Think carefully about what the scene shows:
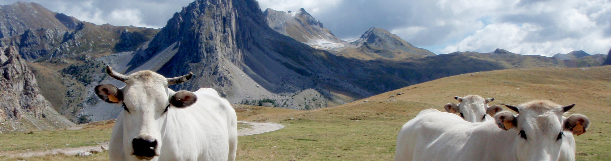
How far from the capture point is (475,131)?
5.27 meters

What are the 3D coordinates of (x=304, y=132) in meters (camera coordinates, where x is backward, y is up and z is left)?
(-29.73, -4.61, 0.07)

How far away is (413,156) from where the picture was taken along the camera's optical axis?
6.71 meters

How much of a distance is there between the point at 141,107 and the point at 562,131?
5668mm

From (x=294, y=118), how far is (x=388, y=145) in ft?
84.2

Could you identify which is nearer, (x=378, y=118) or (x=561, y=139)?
(x=561, y=139)

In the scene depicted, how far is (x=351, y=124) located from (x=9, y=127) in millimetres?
48842

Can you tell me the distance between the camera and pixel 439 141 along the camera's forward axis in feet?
19.8

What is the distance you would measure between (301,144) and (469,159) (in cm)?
1686

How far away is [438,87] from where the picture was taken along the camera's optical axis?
59.1 meters

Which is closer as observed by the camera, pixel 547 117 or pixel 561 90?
pixel 547 117

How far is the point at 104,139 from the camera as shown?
21.8 m

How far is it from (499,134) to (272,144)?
17.1 metres

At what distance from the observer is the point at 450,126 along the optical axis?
634 centimetres

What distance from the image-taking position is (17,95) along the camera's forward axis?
65.9m

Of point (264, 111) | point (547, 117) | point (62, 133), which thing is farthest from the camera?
point (264, 111)

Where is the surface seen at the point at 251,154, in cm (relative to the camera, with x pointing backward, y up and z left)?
(-1620, -356, 259)

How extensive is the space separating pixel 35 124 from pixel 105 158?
63.0m

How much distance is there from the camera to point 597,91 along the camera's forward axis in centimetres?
5116

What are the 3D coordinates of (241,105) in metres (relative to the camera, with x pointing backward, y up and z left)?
(-76.81, -5.79, 14.65)

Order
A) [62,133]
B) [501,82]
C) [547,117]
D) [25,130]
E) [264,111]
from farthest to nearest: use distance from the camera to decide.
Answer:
1. [264,111]
2. [501,82]
3. [25,130]
4. [62,133]
5. [547,117]

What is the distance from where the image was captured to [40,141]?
21375 millimetres

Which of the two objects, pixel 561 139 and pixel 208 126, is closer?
pixel 561 139
